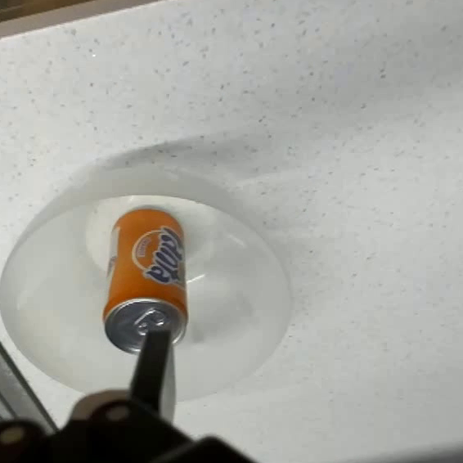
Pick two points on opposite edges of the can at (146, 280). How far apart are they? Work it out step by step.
Physical span ~ 5.2 cm
Opposite edges: (109, 282), (186, 278)
Span in the image = sqrt((186 - 109)**2 + (282 - 278)**2) = 77 px
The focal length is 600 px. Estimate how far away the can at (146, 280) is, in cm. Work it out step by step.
Distance from the camera = focal length * physical span / span in the image = 600 * 5.2 / 77 = 40.5 cm
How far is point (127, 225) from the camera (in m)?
0.442
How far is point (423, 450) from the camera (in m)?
0.712
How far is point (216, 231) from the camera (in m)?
0.480
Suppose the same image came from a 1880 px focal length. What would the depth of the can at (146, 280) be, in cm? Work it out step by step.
Distance from the camera = focal length * physical span / span in the image = 1880 * 5.2 / 77 = 127.0 cm
